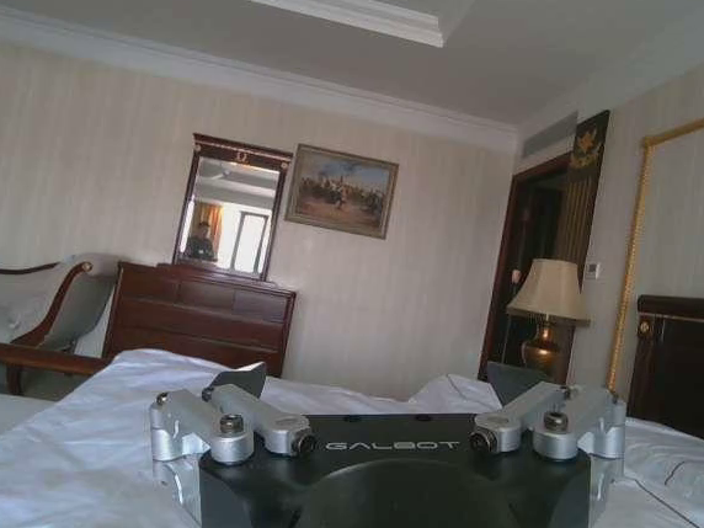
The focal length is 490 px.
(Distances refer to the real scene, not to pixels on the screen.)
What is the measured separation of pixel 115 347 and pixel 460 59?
2.762 m

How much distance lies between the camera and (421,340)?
371.9 cm

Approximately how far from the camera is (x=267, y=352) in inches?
123.13

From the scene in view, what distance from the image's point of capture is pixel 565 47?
8.515 feet

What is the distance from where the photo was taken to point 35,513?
64.5cm

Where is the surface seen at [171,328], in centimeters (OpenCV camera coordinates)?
(-113.2, 40.0, 303.9)

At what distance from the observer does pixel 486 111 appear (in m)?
3.623

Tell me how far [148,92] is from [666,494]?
3.673 m

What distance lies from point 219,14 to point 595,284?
2.634 metres

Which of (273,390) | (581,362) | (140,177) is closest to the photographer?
(273,390)

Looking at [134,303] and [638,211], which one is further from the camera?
[134,303]

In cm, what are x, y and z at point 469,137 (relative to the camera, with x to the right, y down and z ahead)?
(91.6, -99.4, 378.7)

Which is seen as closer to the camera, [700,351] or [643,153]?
[700,351]

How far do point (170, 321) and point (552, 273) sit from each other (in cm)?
225.3

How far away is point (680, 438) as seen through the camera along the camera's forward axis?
160.1 centimetres

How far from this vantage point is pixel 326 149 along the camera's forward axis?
362.6 cm

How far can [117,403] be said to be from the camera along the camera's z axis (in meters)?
1.152

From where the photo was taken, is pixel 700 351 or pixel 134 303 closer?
pixel 700 351

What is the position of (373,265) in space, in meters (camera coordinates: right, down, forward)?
(0.159, 0.006, 3.679)

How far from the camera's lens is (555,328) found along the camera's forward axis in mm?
2550

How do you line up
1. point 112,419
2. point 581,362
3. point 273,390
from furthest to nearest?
point 581,362 > point 273,390 > point 112,419

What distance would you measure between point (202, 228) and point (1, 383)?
1.527m

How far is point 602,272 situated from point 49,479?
2.499 metres
